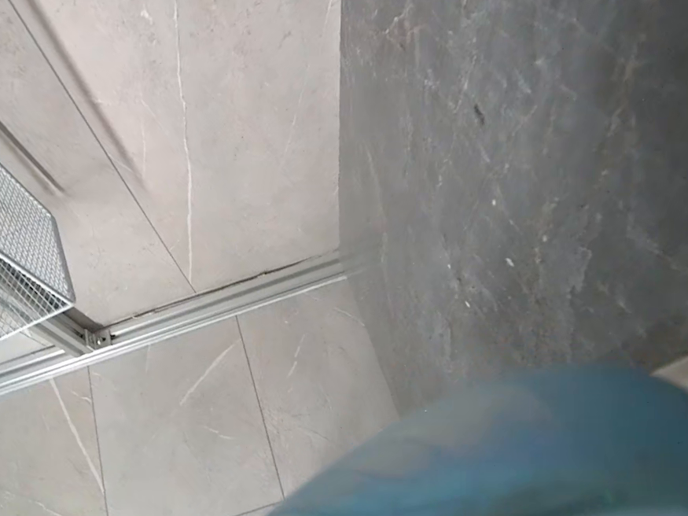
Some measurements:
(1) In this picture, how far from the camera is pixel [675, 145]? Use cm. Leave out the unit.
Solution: 15.5
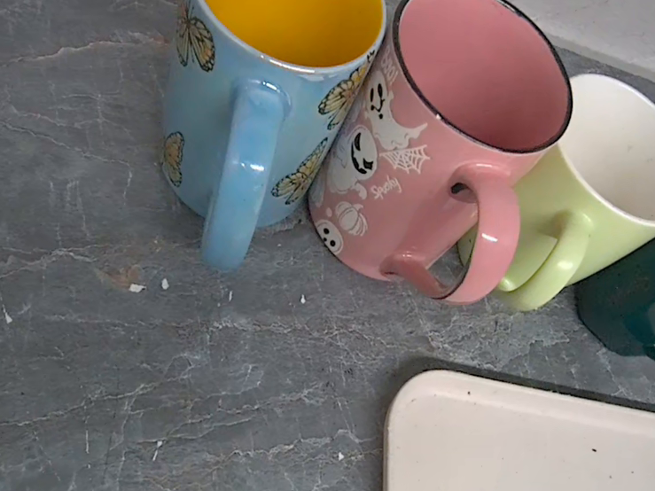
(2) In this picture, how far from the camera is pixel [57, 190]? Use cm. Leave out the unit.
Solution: 29.9
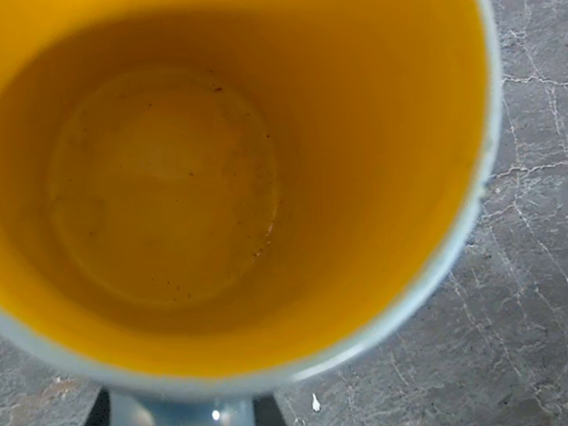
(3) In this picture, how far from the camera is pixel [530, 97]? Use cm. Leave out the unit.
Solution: 21.8
